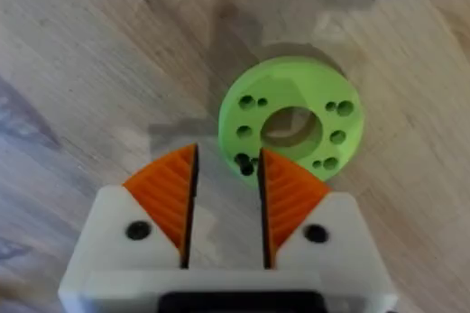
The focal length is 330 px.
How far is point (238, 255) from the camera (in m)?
0.276
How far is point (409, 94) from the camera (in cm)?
21.1
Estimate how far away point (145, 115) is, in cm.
21.5
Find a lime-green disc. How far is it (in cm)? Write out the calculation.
Position in the image: (287, 82)
Edges: (219, 123), (362, 114)
Apparent span = √((362 − 219)² + (123 − 114)²) = 143 px
True span ≈ 8.5 cm
Depth = focal length × true span ÷ apparent span = 330 × 8.5 ÷ 143 = 19.6 cm
